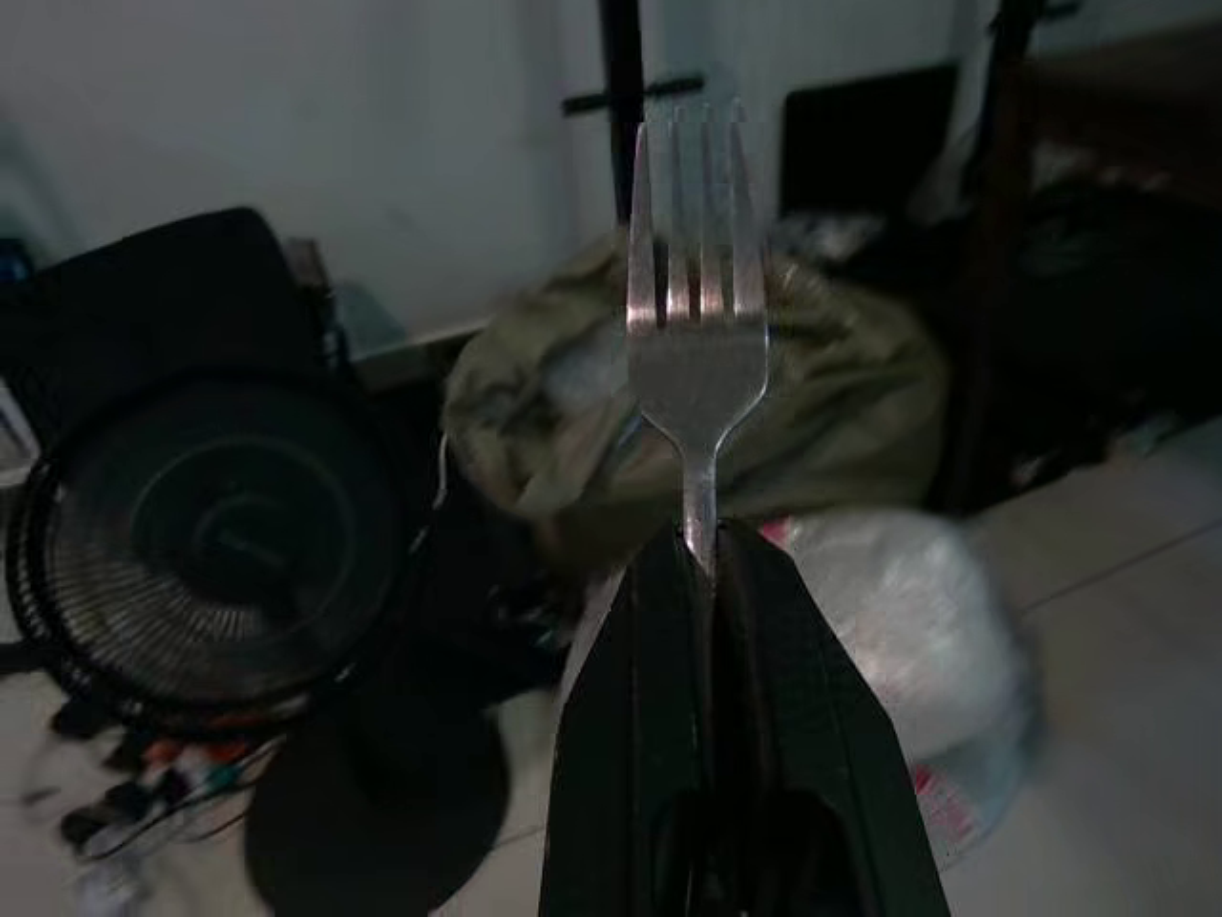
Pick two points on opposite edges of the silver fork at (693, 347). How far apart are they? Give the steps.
Physical size ≈ 2.2 cm
Edges: (629, 347), (766, 347)
Size in pixels = 766 − 629 = 137 px
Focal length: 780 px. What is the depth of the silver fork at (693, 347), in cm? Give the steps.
Distance = focal length × physical size / size in pixels = 780 × 2.2 / 137 = 12.5 cm
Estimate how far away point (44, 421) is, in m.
1.188
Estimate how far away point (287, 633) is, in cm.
70.0
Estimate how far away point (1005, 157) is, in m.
0.882
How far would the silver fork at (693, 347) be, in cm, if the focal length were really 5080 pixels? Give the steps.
Distance = focal length × physical size / size in pixels = 5080 × 2.2 / 137 = 81.6 cm
